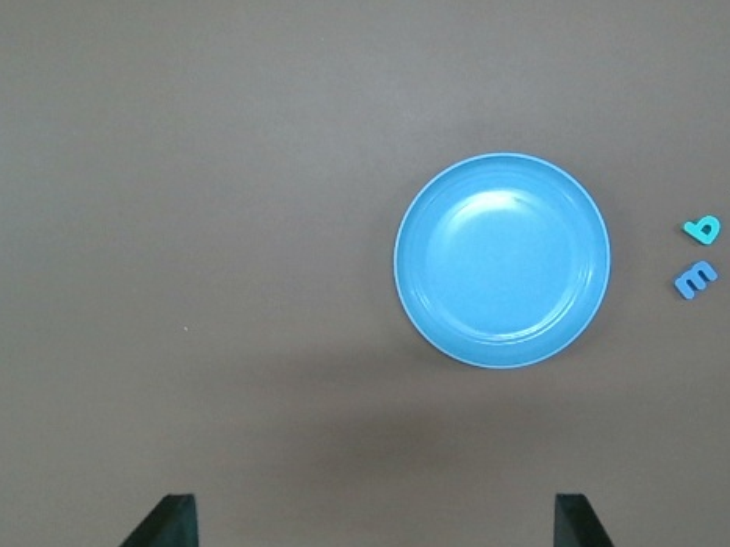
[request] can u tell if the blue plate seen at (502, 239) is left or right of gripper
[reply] right
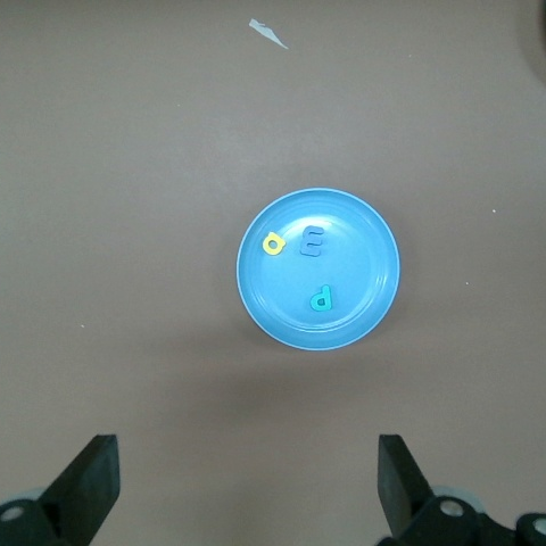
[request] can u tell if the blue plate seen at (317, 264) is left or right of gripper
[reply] right
